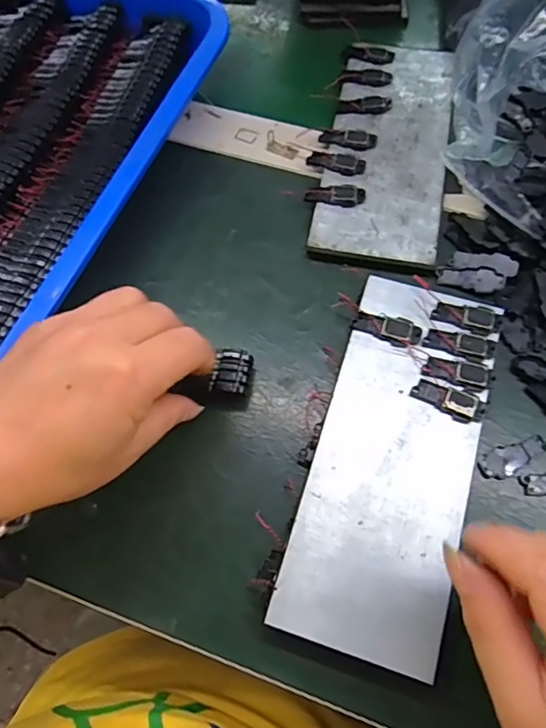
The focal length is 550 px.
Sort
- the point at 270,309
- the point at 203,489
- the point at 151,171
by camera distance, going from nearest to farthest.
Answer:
the point at 203,489
the point at 270,309
the point at 151,171

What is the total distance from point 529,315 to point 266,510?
193 millimetres

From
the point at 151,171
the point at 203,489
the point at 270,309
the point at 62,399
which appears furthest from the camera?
the point at 151,171

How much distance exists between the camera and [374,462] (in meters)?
0.283

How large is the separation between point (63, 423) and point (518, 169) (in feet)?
1.062

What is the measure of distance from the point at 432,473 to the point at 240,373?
0.115 meters

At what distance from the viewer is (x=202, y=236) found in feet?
1.188

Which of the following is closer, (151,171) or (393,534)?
(393,534)

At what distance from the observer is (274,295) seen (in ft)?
1.123

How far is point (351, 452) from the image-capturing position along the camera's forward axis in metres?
0.286

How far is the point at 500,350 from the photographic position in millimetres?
320

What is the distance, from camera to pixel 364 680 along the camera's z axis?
247 millimetres

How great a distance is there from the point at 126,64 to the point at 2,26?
4.14 inches

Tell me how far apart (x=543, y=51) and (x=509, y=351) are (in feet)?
0.533

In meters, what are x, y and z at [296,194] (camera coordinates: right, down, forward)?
(0.016, -0.112, 0.361)

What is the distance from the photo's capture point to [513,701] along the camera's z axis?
7.31 inches

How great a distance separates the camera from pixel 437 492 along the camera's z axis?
0.906 ft

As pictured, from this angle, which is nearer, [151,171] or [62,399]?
[62,399]

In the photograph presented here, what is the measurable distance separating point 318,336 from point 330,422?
0.196 feet

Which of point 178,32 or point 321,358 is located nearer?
point 321,358

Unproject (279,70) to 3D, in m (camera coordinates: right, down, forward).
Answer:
(0.005, -0.228, 0.423)

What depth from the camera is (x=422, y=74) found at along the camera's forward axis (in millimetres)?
407

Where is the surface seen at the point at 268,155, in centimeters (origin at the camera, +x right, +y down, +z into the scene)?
(-0.3, -14.7, 38.4)
